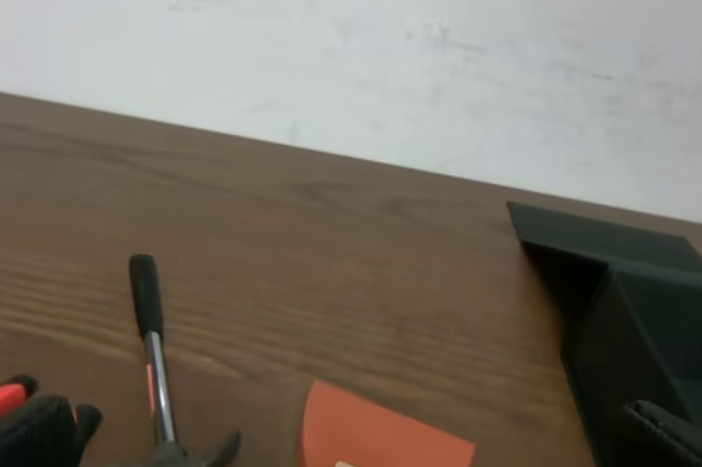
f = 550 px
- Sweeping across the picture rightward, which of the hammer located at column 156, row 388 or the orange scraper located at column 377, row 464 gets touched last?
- the orange scraper
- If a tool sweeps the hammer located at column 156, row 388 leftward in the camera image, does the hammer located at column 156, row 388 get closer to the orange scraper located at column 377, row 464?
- no
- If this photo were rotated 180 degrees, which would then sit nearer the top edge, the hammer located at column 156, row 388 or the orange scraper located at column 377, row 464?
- the orange scraper
